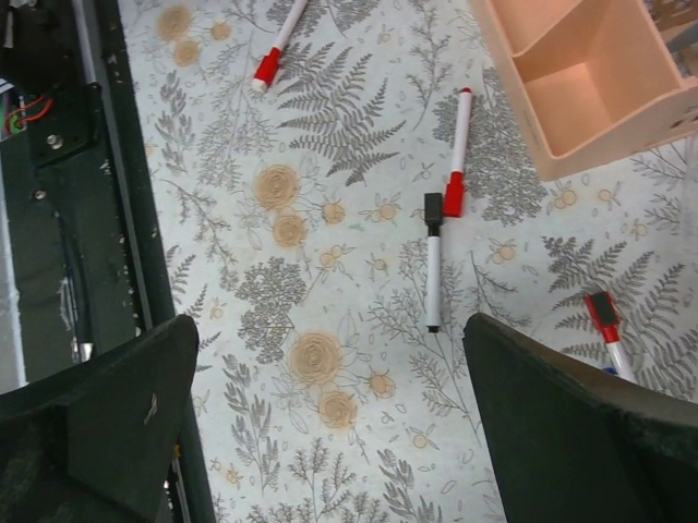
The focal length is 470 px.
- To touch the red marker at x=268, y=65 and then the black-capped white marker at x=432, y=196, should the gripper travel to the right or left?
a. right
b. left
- a.
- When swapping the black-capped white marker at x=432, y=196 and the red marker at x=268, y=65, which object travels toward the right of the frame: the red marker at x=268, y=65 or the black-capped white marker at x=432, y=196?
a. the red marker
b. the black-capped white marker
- a.
